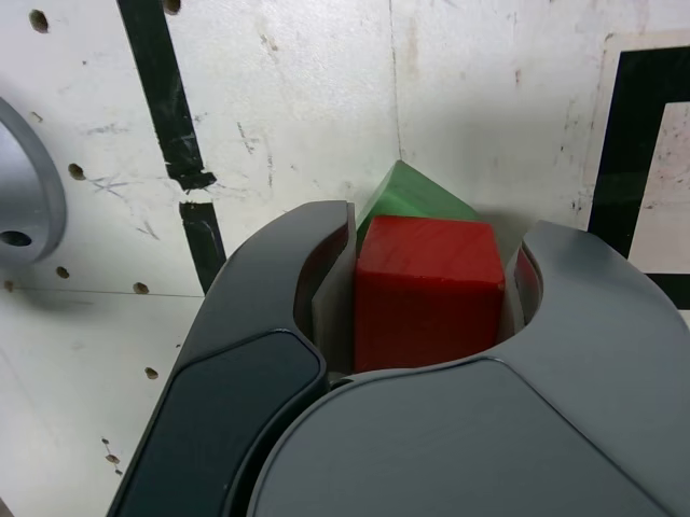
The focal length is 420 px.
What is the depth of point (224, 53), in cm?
16.8
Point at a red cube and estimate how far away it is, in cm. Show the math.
Position in the image: (429, 282)
Endpoints: (355, 294), (502, 294)
Size in the image = 502 − 355 = 147 px
Actual size ≈ 3.8 cm
Depth = focal length × actual size ÷ size in the image = 420 × 3.8 ÷ 147 = 10.9 cm
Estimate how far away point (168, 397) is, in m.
0.067
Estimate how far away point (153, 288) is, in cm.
23.2
